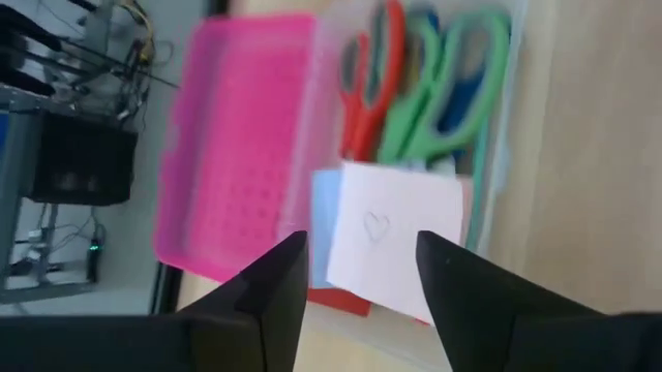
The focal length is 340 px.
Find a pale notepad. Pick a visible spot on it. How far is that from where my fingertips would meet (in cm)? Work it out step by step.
Where the fingertips would meet: at (364, 247), depth ≈ 11.0 cm
Pale notepad: at (396, 202), depth ≈ 18.1 cm
Ahead = object depth − fingertip depth = 18.1 − 11.0 = 7.1 cm
Right of the fingertips ≈ 2.4 cm
Down from the fingertips ≈ -1.2 cm
Total distance = √(ahead² + right² + down²) = √(7.1² + 2.4² + (-1.2)²) = 7.6 cm
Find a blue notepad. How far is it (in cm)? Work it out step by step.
Location: (325, 177)
Edge pixels: (319, 288), (327, 170)
Apparent size = √((327 − 319)² + (288 − 170)²) = 118 px
Actual size ≈ 7.6 cm
Distance from the camera = focal length × actual size ÷ apparent size = 340 × 7.6 ÷ 118 = 21.9 cm
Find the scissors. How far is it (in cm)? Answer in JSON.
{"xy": [373, 53], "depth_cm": 20.5}
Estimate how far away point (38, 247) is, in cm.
198.8
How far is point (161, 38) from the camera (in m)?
2.162
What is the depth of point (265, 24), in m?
0.280
